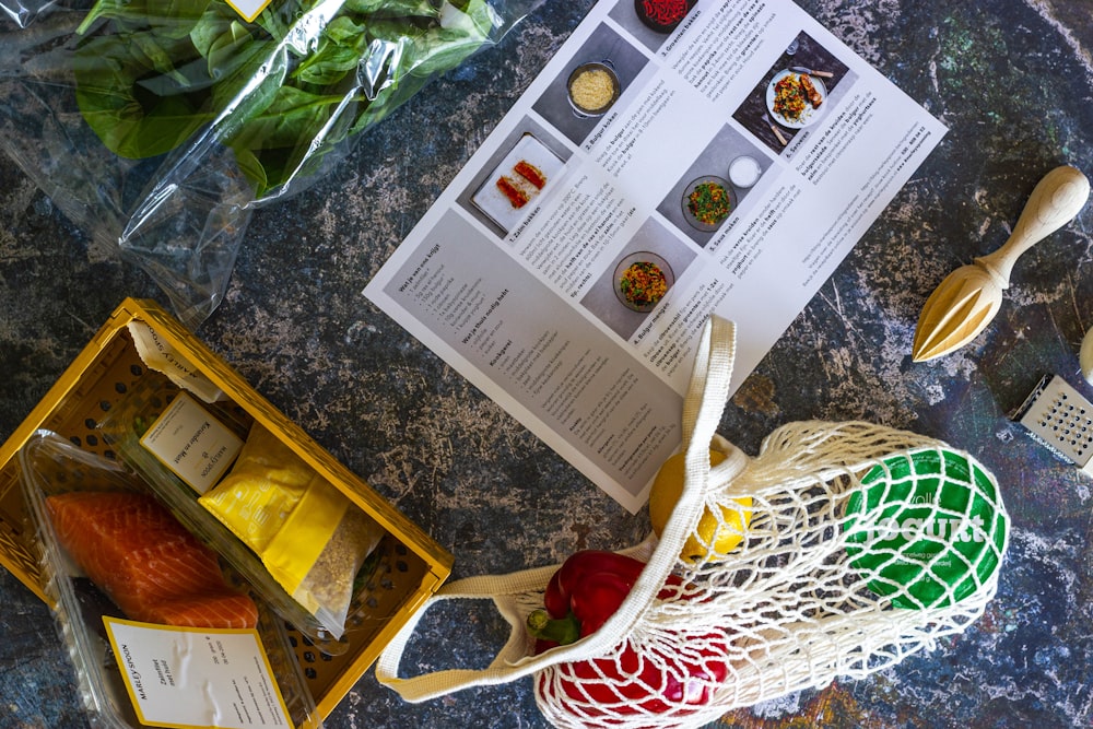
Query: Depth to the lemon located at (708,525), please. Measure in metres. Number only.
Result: 0.609
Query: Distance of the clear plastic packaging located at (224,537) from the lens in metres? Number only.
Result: 0.612
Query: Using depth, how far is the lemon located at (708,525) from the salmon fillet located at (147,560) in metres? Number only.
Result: 0.324
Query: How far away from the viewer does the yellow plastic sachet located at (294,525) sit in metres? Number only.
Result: 0.601
